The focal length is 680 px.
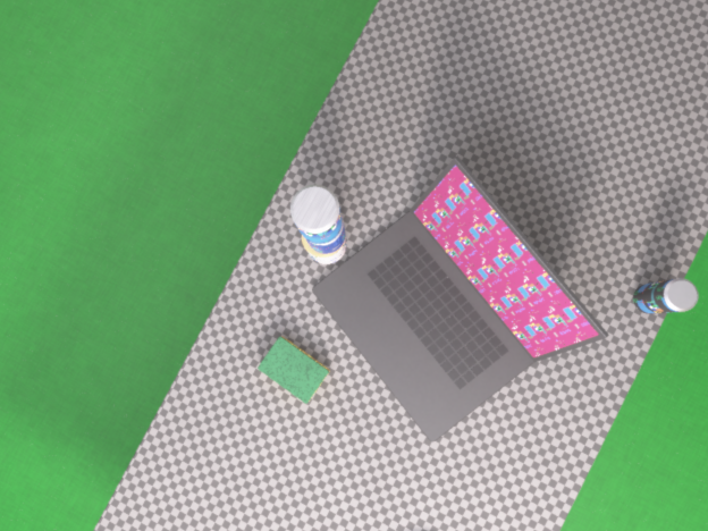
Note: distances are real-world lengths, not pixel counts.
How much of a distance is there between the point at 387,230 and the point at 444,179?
18.0 cm

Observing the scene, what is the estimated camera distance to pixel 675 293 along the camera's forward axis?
1104 millimetres

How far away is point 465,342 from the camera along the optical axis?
1.221 m

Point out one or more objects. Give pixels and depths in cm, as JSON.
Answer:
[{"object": "can", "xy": [317, 213], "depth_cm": 90.2}, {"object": "sponge", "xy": [293, 369], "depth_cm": 119.5}, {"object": "laptop", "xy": [453, 303], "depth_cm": 122.8}]

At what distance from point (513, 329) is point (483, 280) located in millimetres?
103

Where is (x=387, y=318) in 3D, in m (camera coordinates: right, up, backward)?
(0.060, -0.095, -1.228)

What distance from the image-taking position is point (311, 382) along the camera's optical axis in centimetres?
119.2

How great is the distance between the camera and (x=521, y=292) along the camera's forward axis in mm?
1120

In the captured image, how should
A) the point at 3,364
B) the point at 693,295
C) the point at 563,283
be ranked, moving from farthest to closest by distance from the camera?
the point at 3,364, the point at 693,295, the point at 563,283

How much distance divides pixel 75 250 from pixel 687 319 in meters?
1.893

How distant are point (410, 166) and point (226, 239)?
3.274 feet

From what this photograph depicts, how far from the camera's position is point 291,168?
1271 millimetres

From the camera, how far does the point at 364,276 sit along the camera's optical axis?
123.6cm

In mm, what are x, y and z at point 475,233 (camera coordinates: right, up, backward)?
(199, 53, -1122)

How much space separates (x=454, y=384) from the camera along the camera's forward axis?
3.985 feet

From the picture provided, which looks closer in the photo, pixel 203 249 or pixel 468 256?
pixel 468 256

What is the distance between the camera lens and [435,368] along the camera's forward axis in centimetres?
121.8

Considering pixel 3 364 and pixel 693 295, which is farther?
pixel 3 364
